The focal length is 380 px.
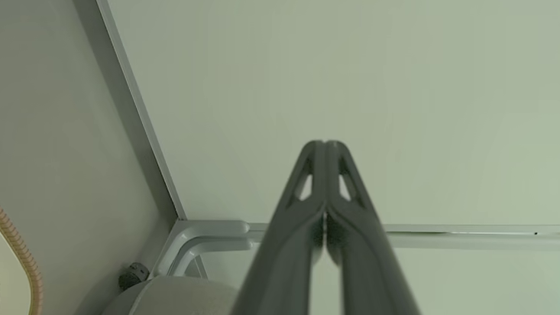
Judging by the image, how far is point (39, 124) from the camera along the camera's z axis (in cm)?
63.2

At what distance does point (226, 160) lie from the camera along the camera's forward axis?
84.6 cm

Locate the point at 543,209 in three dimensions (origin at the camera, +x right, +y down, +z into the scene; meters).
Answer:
(0.589, 0.117, 0.786)

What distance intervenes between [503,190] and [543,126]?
176mm

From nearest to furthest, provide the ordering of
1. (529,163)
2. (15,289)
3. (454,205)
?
1. (15,289)
2. (529,163)
3. (454,205)

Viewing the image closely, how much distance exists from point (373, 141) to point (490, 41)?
0.921ft

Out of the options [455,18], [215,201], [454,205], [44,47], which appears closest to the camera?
[455,18]

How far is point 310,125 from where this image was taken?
752 millimetres

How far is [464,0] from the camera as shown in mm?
548

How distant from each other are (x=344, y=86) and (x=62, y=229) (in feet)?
1.843

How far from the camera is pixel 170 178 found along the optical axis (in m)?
0.903

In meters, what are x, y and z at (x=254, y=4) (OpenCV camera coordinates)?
(-0.042, -0.257, 0.618)

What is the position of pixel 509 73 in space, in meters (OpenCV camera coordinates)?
(0.400, -0.146, 0.604)

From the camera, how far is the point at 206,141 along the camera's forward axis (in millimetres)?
820

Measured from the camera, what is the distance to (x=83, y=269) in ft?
2.450

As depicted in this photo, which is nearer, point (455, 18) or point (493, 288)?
point (455, 18)

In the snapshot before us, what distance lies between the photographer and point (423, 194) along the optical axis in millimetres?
817

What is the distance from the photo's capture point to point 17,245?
42.7cm

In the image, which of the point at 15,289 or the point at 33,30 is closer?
the point at 15,289

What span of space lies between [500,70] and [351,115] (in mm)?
276

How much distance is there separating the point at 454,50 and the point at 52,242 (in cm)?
75.7

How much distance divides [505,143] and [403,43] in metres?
0.299

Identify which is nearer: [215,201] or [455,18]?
[455,18]
